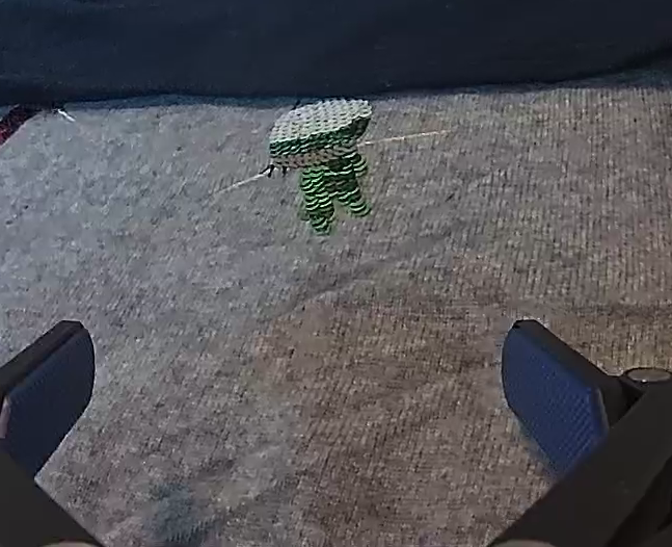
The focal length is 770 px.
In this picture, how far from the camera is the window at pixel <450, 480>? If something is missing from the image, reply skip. skip
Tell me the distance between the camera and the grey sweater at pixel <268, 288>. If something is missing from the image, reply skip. 20.9 cm
